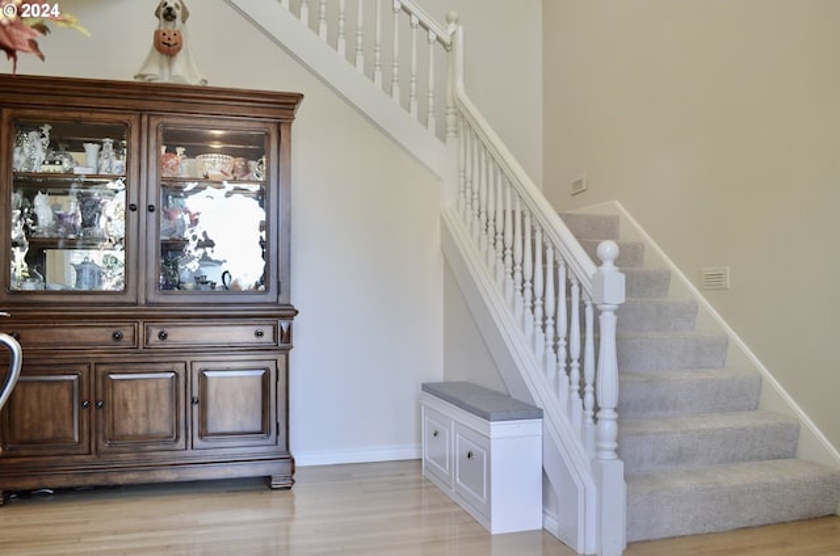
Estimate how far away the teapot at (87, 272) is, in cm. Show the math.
Edges: (87, 257), (87, 290)
Real size ≈ 16.3 cm
Apparent size = 290 − 257 = 33 px
Focal length ≈ 650 px
Distance = focal length × real size ÷ apparent size = 650 × 16.3 ÷ 33 = 321.1 cm
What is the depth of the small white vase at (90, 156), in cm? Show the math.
Edges: (92, 143), (89, 172)
Real size ≈ 14.7 cm
Apparent size = √((92 − 89)² + (172 − 143)²) = 29 px
Distance = focal length × real size ÷ apparent size = 650 × 14.7 ÷ 29 = 329.5 cm
